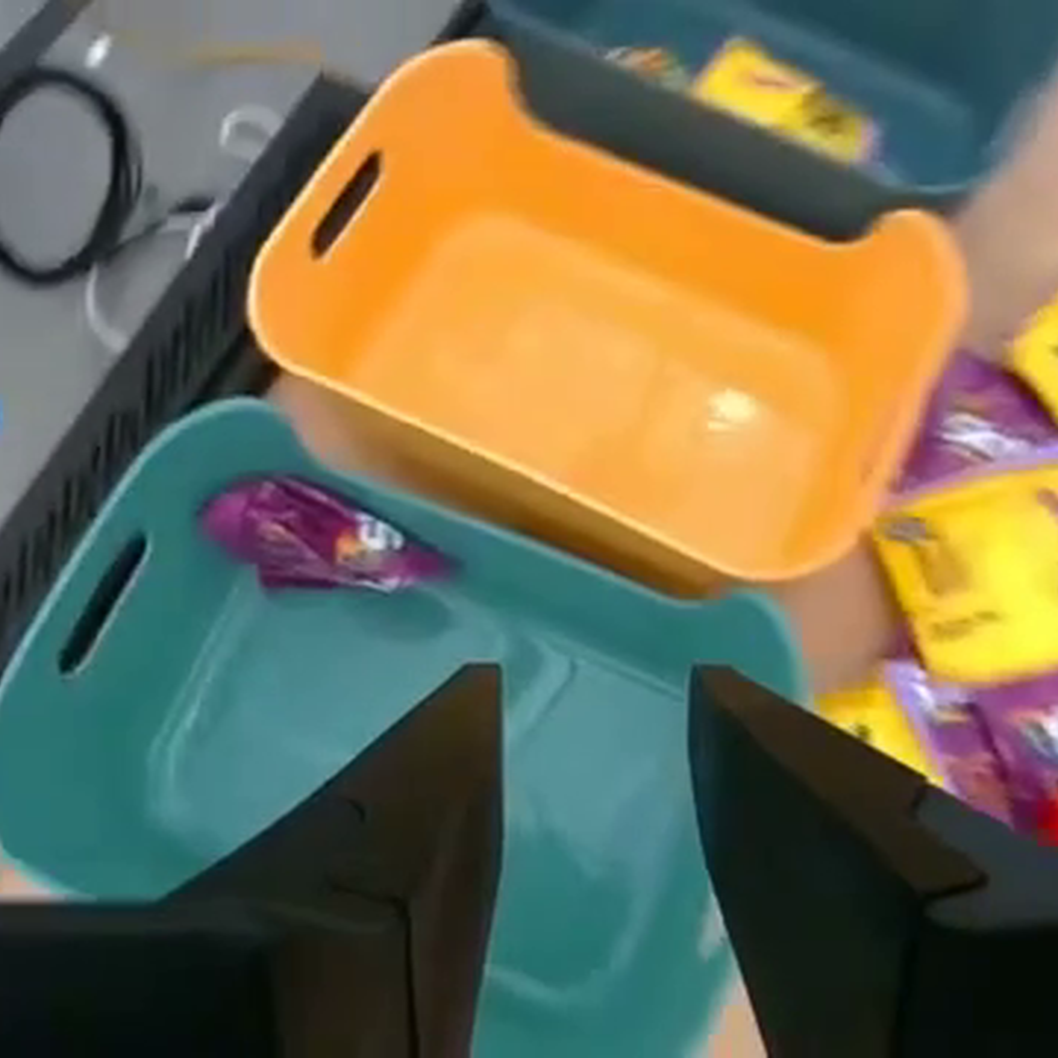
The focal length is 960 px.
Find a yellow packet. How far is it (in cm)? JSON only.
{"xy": [1000, 548], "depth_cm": 33.0}
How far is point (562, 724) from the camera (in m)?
0.325
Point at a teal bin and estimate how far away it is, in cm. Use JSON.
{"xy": [941, 63], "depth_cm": 40.5}
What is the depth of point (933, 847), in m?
0.064
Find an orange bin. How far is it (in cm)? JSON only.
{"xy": [633, 365], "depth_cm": 37.5}
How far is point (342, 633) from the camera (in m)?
0.338
